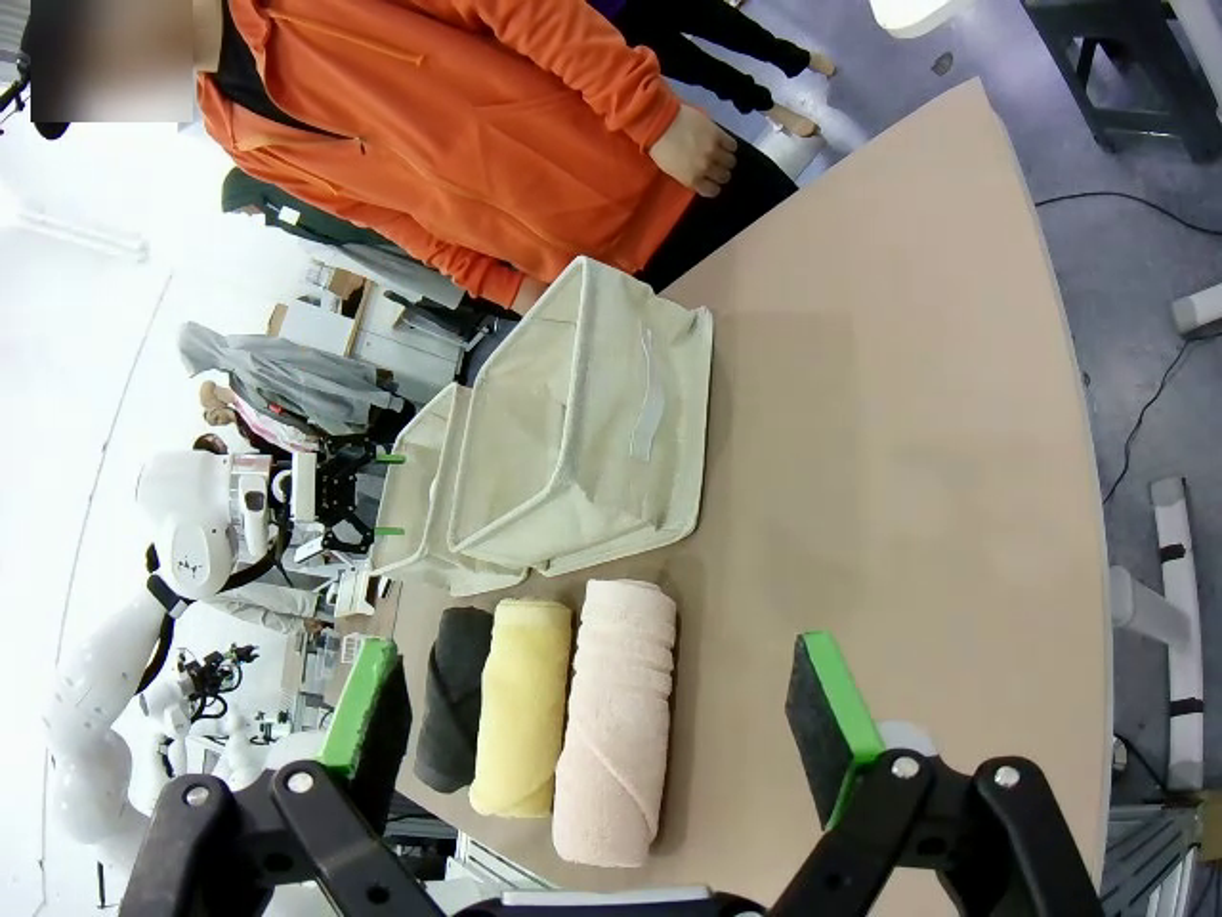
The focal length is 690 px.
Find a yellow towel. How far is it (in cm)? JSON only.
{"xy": [531, 631], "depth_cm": 63.9}
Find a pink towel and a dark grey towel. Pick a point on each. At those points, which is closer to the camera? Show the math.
Pink towel: at (613, 759), depth ≈ 46.3 cm
Dark grey towel: at (464, 635), depth ≈ 79.1 cm
Depths: 46.3 < 79.1
Answer: pink towel
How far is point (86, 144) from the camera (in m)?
3.33
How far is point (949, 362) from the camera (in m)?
0.38
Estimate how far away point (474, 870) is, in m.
1.04
